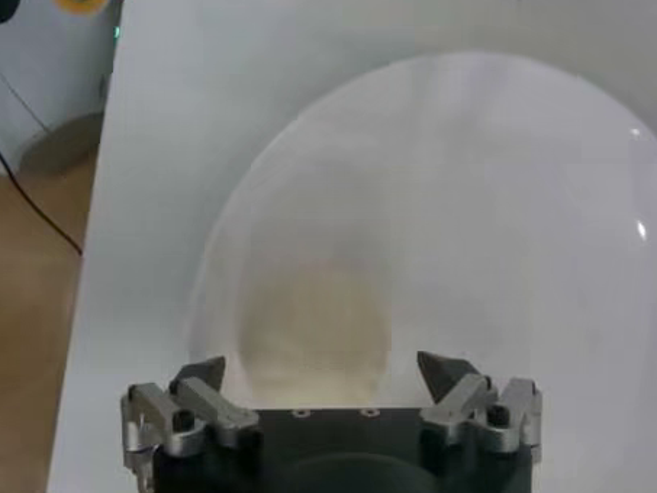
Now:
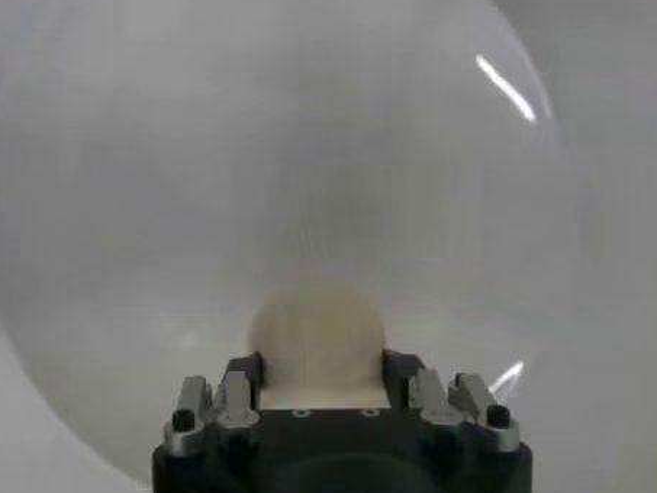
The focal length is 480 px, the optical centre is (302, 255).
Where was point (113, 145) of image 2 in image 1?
[314, 267]
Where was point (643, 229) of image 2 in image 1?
out of view
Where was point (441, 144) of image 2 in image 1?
[610, 289]
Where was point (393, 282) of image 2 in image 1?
[549, 416]
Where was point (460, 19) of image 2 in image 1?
[650, 180]
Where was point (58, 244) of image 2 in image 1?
[252, 355]
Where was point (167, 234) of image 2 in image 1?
[349, 353]
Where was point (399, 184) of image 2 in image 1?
[565, 324]
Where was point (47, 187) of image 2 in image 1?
[250, 302]
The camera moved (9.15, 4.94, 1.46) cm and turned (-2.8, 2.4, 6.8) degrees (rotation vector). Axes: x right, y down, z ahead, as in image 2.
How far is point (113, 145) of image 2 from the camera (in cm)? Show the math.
Match in image 1: (314, 267)
Lens distortion: small
With the camera's turn undone = (314, 267) rotated by (2.8, -2.4, -6.8) degrees = (294, 243)
Disparity in x = 294 − 113 = 181 px
Pixels from centre = 294 − 302 = -8 px
Depth = (focal length × move right − pixels from centre × move ahead) ÷ disparity = (480 × 9.15 − (-8) × 1.46) ÷ 181 = (4392 − (-11.68)) ÷ 181 = 4403.68 ÷ 181 = 24.3 cm
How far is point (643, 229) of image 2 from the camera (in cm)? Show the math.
Match in image 1: out of view, so can't triangulate
Depth by eye ≈ 31.8 cm
